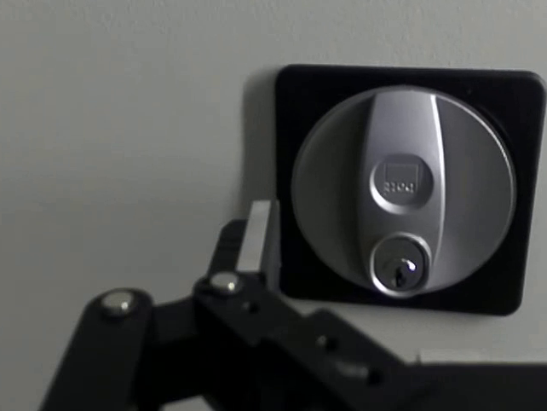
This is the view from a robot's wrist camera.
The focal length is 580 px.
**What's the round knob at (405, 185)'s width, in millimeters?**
78 mm or so.

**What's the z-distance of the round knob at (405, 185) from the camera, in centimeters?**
The round knob at (405, 185) sits about 19.7 cm away.

